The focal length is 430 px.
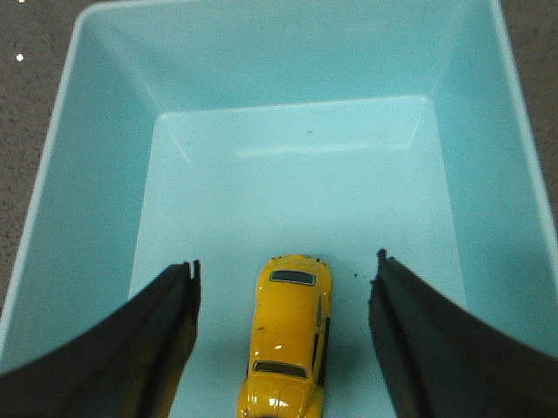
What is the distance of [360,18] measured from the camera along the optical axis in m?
0.254

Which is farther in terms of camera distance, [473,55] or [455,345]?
[473,55]

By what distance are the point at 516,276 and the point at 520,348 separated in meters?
0.159

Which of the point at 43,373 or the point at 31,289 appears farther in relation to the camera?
the point at 31,289

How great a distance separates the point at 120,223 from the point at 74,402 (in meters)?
0.227

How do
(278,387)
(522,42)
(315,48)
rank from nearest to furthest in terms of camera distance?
(278,387) < (315,48) < (522,42)

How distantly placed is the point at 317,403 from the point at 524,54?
28.8 centimetres

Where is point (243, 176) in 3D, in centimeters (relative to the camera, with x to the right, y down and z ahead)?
(-2.6, -1.1, 31.3)

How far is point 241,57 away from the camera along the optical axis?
0.938 ft

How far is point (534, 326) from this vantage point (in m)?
0.196

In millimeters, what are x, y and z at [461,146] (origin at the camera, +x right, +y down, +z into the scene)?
(114, -28, 270)

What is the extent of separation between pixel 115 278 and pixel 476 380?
242 mm

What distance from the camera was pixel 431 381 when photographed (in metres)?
0.080

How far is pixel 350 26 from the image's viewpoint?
0.260 meters

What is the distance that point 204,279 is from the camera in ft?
0.940

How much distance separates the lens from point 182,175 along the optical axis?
32.0 cm

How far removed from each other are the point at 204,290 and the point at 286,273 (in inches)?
2.63

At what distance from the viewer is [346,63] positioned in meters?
0.289

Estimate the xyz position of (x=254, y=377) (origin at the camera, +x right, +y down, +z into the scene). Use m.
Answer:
(-0.013, 0.096, 0.223)

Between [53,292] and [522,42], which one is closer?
[53,292]

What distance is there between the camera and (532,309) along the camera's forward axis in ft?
0.647

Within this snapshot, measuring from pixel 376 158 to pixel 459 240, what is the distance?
0.077m

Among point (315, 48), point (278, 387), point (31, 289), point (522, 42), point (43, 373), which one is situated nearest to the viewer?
point (43, 373)
